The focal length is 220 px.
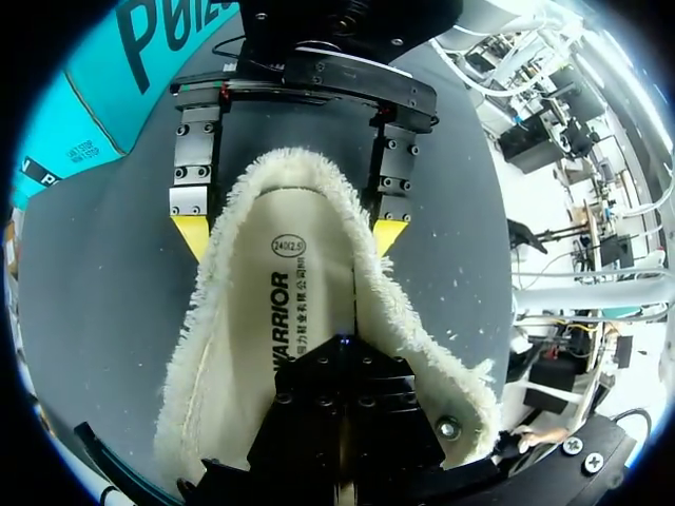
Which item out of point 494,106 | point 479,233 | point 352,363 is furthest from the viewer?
point 494,106

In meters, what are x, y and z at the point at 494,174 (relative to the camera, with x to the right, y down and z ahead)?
(0.196, -0.111, 0.227)

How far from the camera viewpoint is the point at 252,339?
100mm

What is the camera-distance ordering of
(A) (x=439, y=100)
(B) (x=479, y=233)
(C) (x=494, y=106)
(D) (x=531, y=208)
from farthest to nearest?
(D) (x=531, y=208), (C) (x=494, y=106), (A) (x=439, y=100), (B) (x=479, y=233)

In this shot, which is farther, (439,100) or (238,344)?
(439,100)

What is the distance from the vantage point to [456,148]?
8.04 inches

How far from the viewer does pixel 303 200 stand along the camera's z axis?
112 millimetres

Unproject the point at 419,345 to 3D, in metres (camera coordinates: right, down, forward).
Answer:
(0.027, 0.031, 0.073)

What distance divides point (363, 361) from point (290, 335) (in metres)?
0.041

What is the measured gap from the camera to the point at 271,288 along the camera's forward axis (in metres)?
0.105

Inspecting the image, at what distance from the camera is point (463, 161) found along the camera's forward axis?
20.4cm

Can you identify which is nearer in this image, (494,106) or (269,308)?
(269,308)

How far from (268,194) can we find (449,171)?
0.175m

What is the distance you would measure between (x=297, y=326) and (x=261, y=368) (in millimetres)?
30

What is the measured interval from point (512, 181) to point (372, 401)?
218.4 cm

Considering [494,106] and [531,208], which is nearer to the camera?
[494,106]

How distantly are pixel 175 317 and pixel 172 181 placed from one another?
0.089 meters

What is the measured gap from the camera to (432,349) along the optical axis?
7.1 centimetres

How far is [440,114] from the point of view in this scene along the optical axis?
0.207 meters

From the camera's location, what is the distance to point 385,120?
0.315ft

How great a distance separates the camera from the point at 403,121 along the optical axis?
9.2cm

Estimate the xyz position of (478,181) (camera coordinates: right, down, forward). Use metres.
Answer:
(0.152, -0.088, 0.209)

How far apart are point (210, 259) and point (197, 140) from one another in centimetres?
5.5
